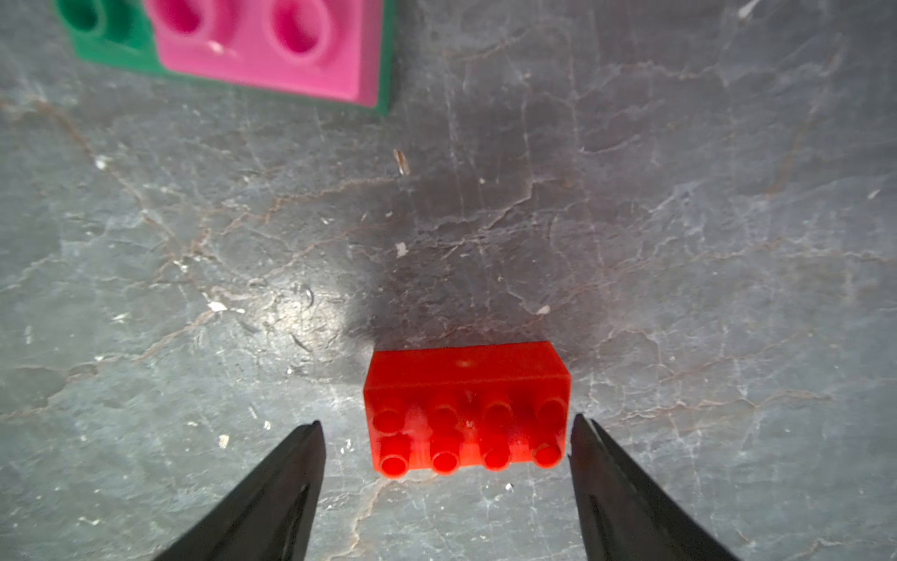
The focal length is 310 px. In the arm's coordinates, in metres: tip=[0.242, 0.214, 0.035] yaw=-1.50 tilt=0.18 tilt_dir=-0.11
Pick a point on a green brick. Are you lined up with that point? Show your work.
Green brick: at (110, 32)
Spot straight below the gripper: (458, 453)
Offset right in the picture ≈ -0.071 m
Offset up in the picture ≈ 0.100 m
Picture right, in the arm's axes = (cos(yaw), sin(yaw)) = (cos(-1.50), sin(-1.50)) = (0.071, -0.997)
Picture up, in the arm's axes = (-sin(yaw), cos(yaw)) = (0.997, 0.071)
Move = offset right × picture right + offset up × picture up = -0.071 × (0.071, -0.997) + 0.100 × (0.997, 0.071) = (0.095, 0.078) m
Target = tip + move = (0.242, 0.214) + (0.095, 0.078) = (0.337, 0.292) m
Distance to move = √(0.095² + 0.078²) = 0.123 m
Lined up (within 0.02 m)? 0.123 ≥ 0.02, so no
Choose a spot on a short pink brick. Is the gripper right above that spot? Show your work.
Short pink brick: at (303, 47)
Spot straight below the gripper: (458, 453)
Offset right in the picture ≈ -0.027 m
Offset up in the picture ≈ 0.092 m
Picture right, in the arm's axes = (cos(yaw), sin(yaw)) = (cos(-1.50), sin(-1.50)) = (0.071, -0.997)
Picture up, in the arm's axes = (-sin(yaw), cos(yaw)) = (0.997, 0.071)
Move = offset right × picture right + offset up × picture up = -0.027 × (0.071, -0.997) + 0.092 × (0.997, 0.071) = (0.090, 0.033) m
Target = tip + move = (0.242, 0.214) + (0.090, 0.033) = (0.332, 0.247) m
Distance to move = √(0.090² + 0.033²) = 0.096 m
Lined up (within 0.02 m)? 0.096 ≥ 0.02, so no
